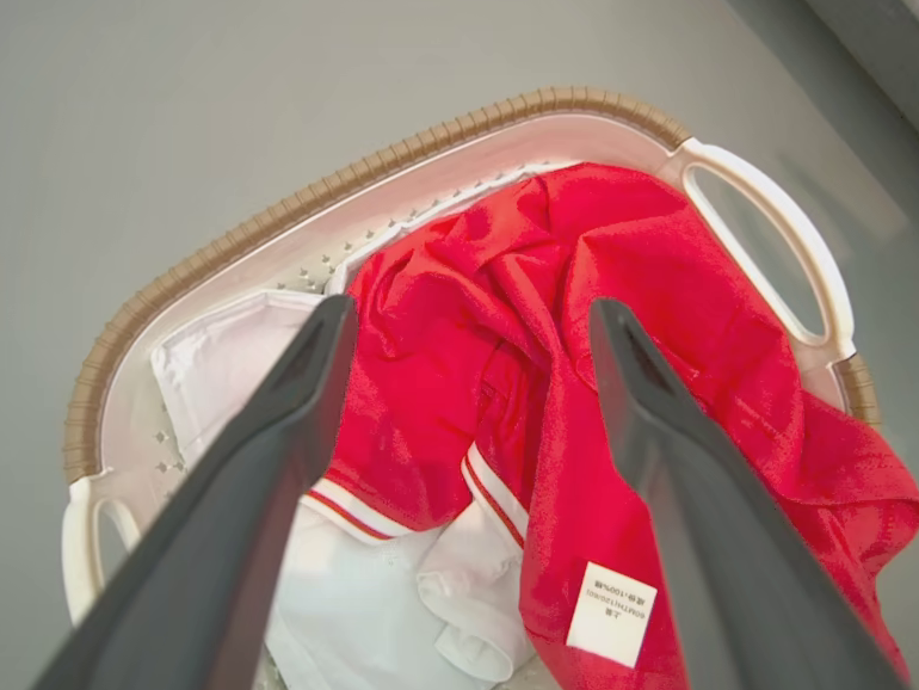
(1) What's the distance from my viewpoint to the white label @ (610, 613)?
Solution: Looks like 0.220 meters.
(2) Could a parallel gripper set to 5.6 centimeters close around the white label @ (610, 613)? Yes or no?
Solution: yes
